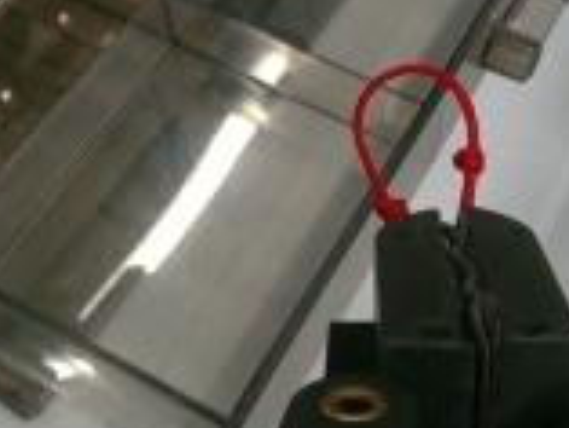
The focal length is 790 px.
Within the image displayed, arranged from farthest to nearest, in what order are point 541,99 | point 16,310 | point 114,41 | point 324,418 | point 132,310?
point 541,99 → point 132,310 → point 114,41 → point 16,310 → point 324,418

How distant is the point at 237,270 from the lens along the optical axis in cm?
23.4

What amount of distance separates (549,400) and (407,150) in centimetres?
6.1

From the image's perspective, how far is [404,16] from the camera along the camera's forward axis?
276 millimetres

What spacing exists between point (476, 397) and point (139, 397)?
0.06 meters

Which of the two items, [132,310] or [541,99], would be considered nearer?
[132,310]

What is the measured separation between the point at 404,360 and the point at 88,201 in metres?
0.14

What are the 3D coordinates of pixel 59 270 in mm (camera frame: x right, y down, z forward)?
(-54, 14, 198)

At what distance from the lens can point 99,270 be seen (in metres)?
0.21

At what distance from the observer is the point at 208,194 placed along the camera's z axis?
0.25 meters

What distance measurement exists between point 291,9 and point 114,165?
0.08m

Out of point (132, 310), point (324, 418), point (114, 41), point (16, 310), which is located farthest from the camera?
point (132, 310)

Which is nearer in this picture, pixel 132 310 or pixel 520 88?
pixel 132 310

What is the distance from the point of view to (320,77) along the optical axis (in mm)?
265

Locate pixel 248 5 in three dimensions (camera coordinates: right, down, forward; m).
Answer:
(-0.009, -0.058, 0.226)

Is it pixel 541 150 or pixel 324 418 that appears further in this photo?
pixel 541 150

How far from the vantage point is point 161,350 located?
224 millimetres

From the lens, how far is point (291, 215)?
9.51 inches

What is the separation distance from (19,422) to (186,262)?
0.204ft

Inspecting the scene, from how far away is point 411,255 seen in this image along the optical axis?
3.51 inches

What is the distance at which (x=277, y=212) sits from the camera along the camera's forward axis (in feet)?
0.80

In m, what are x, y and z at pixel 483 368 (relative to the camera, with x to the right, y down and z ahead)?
(0.020, 0.015, 0.076)
